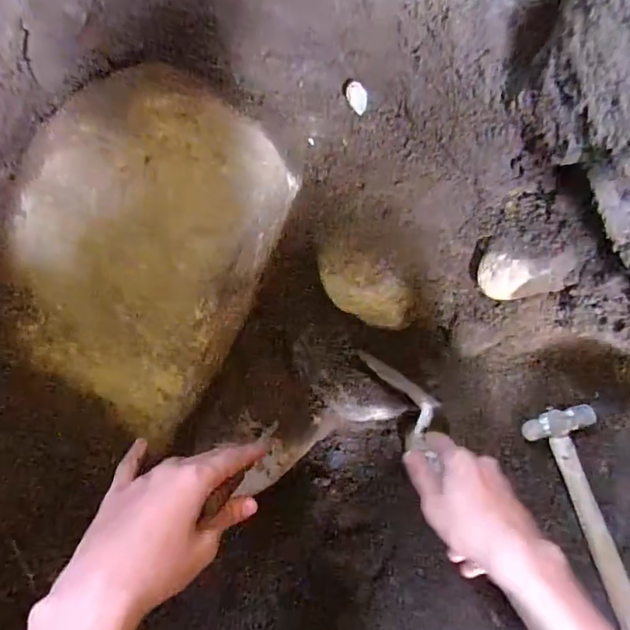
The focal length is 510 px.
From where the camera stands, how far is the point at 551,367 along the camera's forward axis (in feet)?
1.786

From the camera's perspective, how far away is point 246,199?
441 millimetres

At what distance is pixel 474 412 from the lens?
0.549 meters

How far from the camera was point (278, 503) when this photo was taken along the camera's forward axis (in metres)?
0.603

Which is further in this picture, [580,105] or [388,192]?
[388,192]

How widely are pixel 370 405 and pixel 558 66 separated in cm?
36.0

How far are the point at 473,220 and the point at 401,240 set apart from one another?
0.076 m

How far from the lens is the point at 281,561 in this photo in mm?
572

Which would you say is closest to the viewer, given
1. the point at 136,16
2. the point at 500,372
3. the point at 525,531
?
the point at 525,531

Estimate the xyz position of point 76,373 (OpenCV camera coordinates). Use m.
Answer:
(-0.227, 0.057, 0.493)

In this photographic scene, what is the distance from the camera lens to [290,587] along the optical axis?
0.560 m

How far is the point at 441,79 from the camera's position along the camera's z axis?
0.493 meters

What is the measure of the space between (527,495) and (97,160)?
522mm

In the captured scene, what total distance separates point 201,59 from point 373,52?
0.556 feet

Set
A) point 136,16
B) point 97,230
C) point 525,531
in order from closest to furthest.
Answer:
point 525,531, point 97,230, point 136,16

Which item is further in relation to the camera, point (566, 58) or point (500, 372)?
point (500, 372)

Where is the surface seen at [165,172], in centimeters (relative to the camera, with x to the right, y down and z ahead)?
(-11.6, -11.0, 40.8)

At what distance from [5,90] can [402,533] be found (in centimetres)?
59.6

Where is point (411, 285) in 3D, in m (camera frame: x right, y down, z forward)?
(0.096, -0.029, 0.506)

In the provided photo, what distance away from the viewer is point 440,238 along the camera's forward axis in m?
0.506

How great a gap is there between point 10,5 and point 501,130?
1.412 feet

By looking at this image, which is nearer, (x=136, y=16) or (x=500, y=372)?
(x=136, y=16)

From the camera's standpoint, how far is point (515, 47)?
1.441 feet
